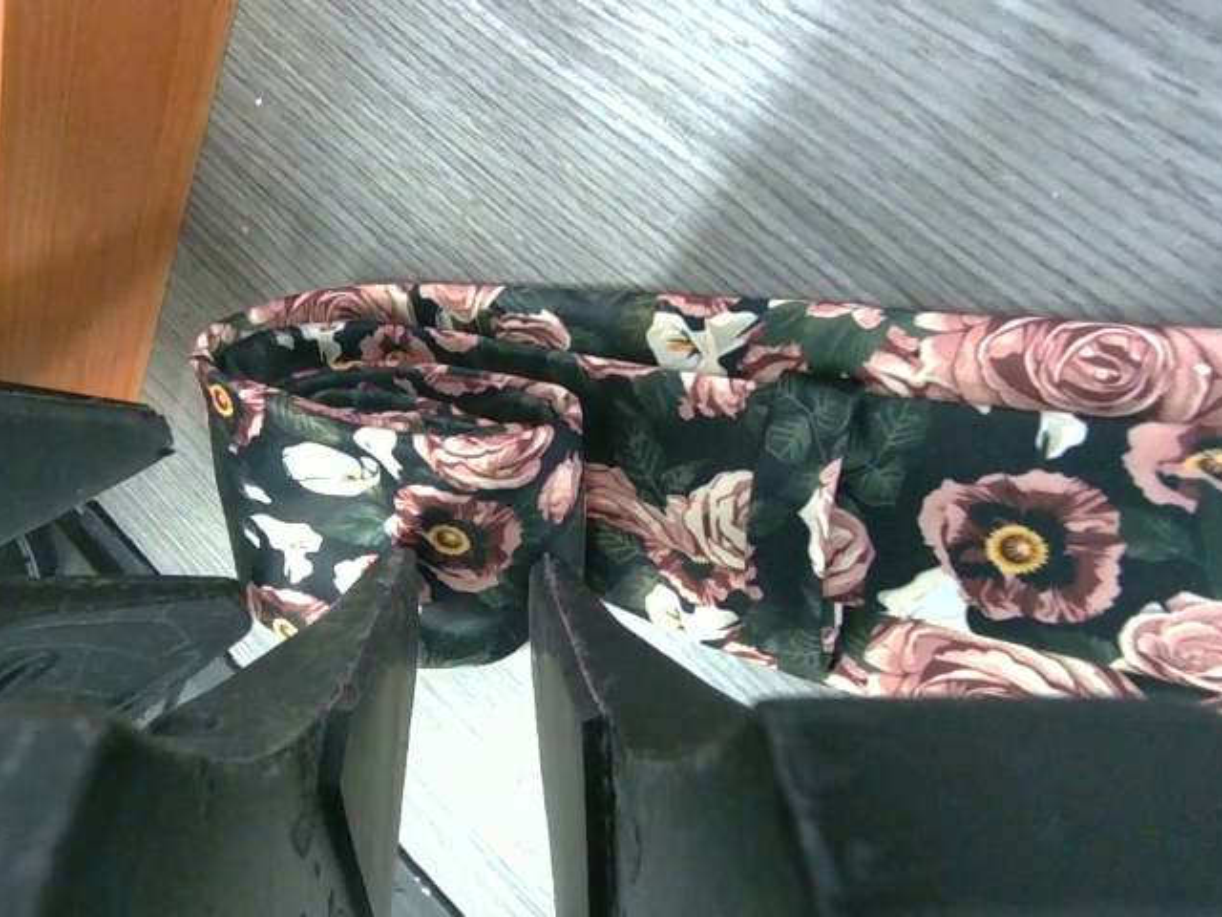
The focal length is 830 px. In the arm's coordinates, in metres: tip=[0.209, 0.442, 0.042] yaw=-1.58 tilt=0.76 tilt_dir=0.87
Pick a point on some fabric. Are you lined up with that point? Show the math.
Fabric: pixel (934, 505)
Spot straight below the gripper: (471, 568)
Gap right in the image ≈ 0.069 m
Gap up in the image ≈ 0.026 m
Image right, in the arm's axes = (cos(yaw), sin(yaw)) = (cos(-1.58), sin(-1.58)) = (-0.009, -1.000)
Image up, in the arm's axes = (-sin(yaw), cos(yaw)) = (1.000, -0.009)
Move = gap right · image right + gap up · image up = 0.069 · (-0.009, -1.000) + 0.026 · (1.000, -0.009) = (0.025, -0.069) m
Target = tip + move = (0.209, 0.442) + (0.025, -0.069) = (0.234, 0.373) m
Distance to move = √(0.025² + (-0.069)²) = 0.073 m
Lined up (within 0.02 m)? 0.073 ≥ 0.02, so no
